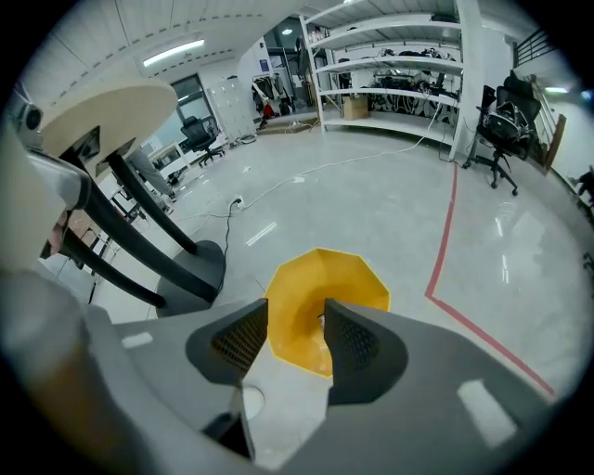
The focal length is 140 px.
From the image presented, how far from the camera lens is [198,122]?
2345 mm

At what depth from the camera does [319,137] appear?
192.9 centimetres

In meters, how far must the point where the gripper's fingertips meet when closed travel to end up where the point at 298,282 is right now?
0.237

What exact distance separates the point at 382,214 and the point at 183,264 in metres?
1.229

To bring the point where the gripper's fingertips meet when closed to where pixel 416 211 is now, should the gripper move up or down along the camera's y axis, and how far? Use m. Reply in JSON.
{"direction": "up", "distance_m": 0.174}

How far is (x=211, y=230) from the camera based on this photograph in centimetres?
92.8

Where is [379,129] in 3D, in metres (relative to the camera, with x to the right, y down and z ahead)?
(1.388, -1.715, 1.828)

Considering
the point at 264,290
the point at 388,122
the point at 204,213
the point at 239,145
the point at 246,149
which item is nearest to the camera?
the point at 264,290

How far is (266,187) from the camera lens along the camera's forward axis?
1.138 m

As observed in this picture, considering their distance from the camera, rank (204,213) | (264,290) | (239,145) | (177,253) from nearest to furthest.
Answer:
(264,290) → (177,253) → (204,213) → (239,145)

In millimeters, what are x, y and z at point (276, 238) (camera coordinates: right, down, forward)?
(-103, 34, 739)

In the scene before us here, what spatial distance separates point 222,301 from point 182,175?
389.9 centimetres

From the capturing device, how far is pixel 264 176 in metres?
1.311

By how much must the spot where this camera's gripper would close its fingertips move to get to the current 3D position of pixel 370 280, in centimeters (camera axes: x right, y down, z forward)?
(15.7, 4.4, 14.8)

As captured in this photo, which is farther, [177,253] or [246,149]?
[246,149]

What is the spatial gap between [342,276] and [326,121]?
2690mm

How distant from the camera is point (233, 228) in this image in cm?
87.6

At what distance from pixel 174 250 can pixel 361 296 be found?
4.073ft

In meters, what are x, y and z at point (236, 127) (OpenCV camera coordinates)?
(-1.820, -3.223, 3.547)

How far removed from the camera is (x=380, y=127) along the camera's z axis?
4.733 feet

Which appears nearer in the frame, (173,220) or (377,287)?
(377,287)

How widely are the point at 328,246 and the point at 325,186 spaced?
51.7cm

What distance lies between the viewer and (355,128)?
2.024 meters

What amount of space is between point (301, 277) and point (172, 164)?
526.3cm

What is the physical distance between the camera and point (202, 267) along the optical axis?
705 mm

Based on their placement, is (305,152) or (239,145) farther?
(239,145)

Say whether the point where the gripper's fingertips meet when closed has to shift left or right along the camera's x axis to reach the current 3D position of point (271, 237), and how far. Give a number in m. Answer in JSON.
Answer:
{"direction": "left", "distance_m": 0.124}
